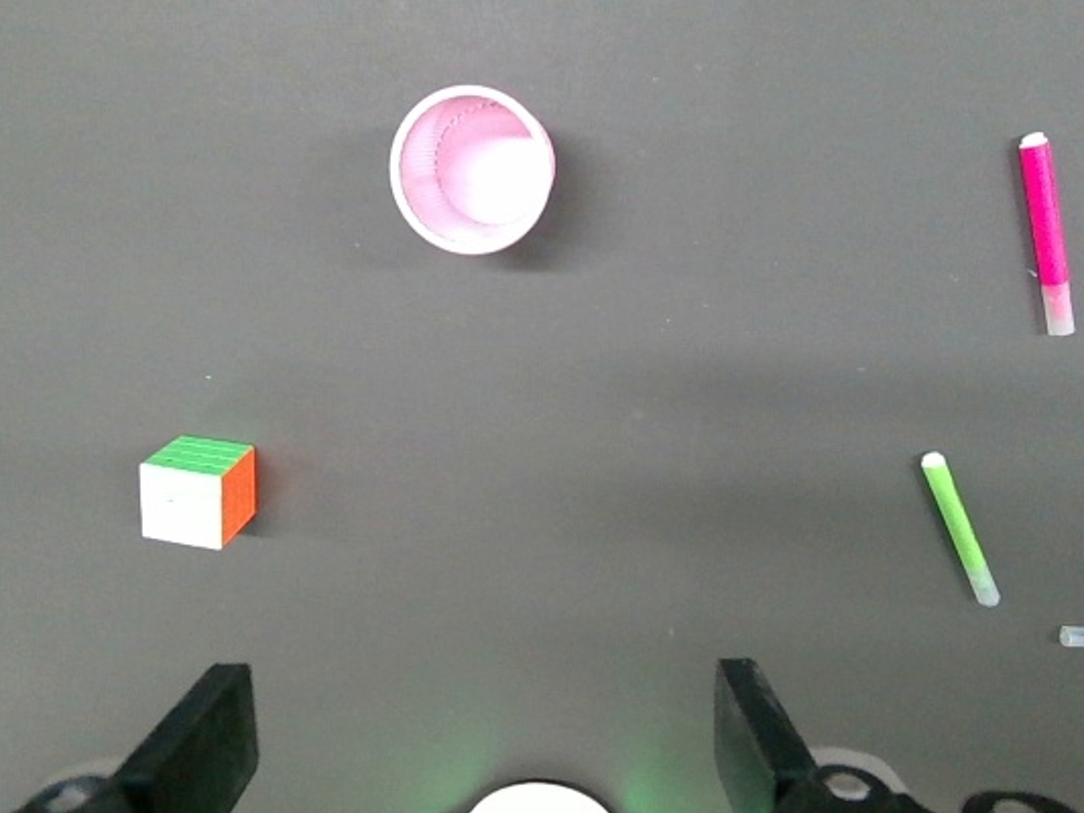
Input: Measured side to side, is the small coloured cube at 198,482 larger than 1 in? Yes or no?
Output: Yes.
